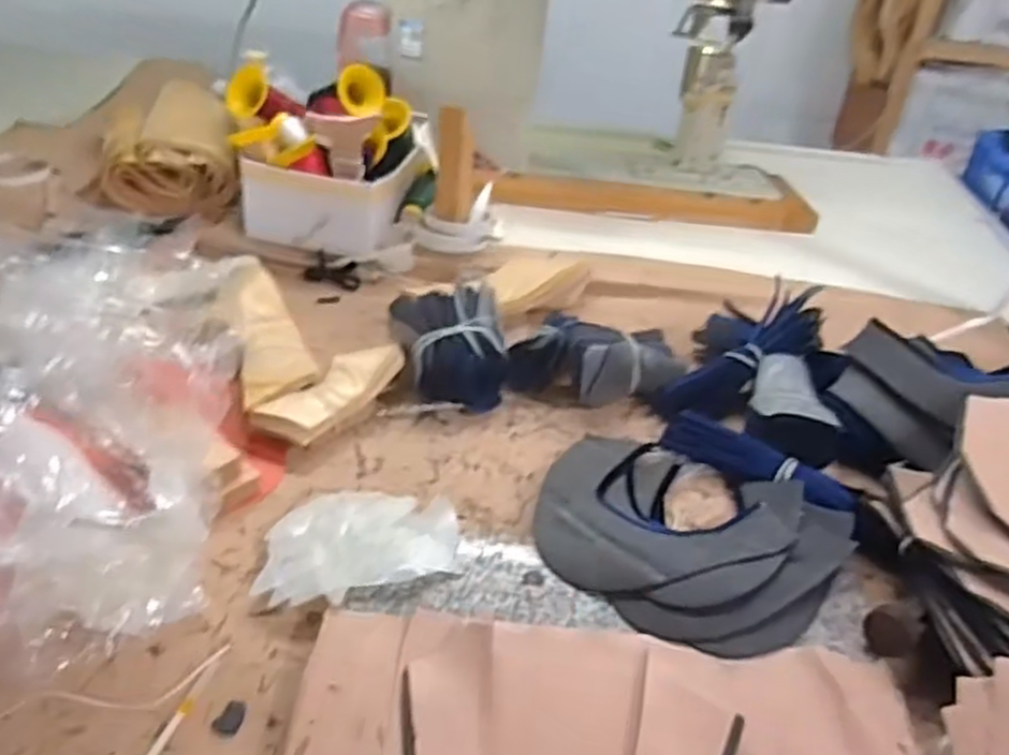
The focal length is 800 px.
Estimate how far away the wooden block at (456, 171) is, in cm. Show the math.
Endpoints: (458, 106), (453, 221)
Real size ≈ 13.4 cm
Size in the image = √((458 − 453)² + (221 − 106)²) = 115 px
Distance from the camera = focal length × real size / size in the image = 800 × 13.4 / 115 = 93.2 cm
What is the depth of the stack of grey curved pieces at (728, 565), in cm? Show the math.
Endpoints: (536, 500), (828, 591)
Real size ≈ 24.7 cm
Size in the image = √((828 − 536)² + (591 − 500)²) = 306 px
Distance from the camera = focal length × real size / size in the image = 800 × 24.7 / 306 = 64.6 cm
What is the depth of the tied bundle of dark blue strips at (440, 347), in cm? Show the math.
Endpoints: (467, 283), (468, 410)
Real size ≈ 12.5 cm
Size in the image = √((468 − 467)² + (410 − 283)²) = 127 px
Distance from the camera = focal length × real size / size in the image = 800 × 12.5 / 127 = 78.7 cm
